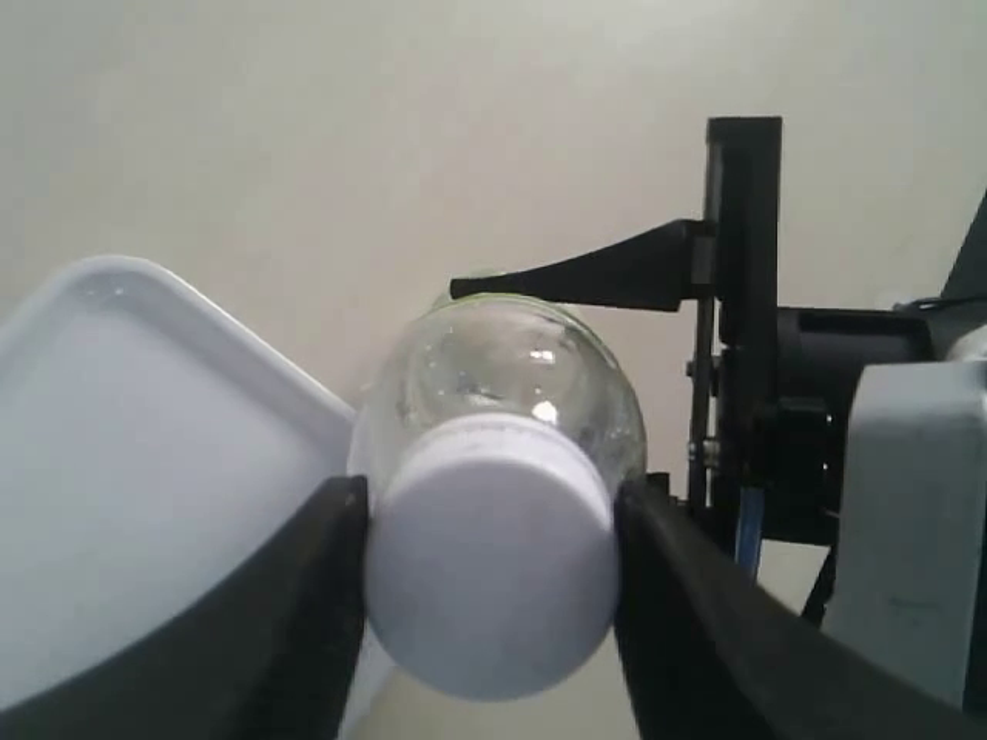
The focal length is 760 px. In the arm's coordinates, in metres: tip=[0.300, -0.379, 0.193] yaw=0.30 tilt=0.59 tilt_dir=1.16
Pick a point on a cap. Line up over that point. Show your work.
Cap: pixel (491, 548)
Going straight down, the gripper lands at: (501, 538)
Gap right in the image ≈ -0.010 m
Gap up in the image ≈ 0.003 m
Image right, in the arm's axes = (cos(yaw), sin(yaw)) = (cos(0.30), sin(0.30)) = (0.955, 0.296)
Image up, in the arm's axes = (-sin(yaw), cos(yaw)) = (-0.296, 0.955)
Move = gap right × image right + gap up × image up = -0.010 × (0.955, 0.296) + 0.003 × (-0.296, 0.955) = (-0.010, 0.000) m
Target = tip + move = (0.300, -0.379) + (-0.010, 0.000) = (0.290, -0.379) m
Distance to move = √((-0.010)² + 0.000²) = 0.010 m
Already lined up (within 0.02 m)? 0.010 < 0.02, so yes
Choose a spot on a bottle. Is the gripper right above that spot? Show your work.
Bottle: pixel (498, 435)
Going straight down, the gripper lands at: (501, 538)
Gap right in the image ≈ -0.007 m
Gap up in the image ≈ 0.017 m
Image right, in the arm's axes = (cos(yaw), sin(yaw)) = (cos(0.30), sin(0.30)) = (0.955, 0.296)
Image up, in the arm's axes = (-sin(yaw), cos(yaw)) = (-0.296, 0.955)
Move = gap right × image right + gap up × image up = -0.007 × (0.955, 0.296) + 0.017 × (-0.296, 0.955) = (-0.012, 0.014) m
Target = tip + move = (0.300, -0.379) + (-0.012, 0.014) = (0.288, -0.365) m
Distance to move = √((-0.012)² + 0.014²) = 0.018 m
Lined up (within 0.02 m)? 0.018 < 0.02, so yes
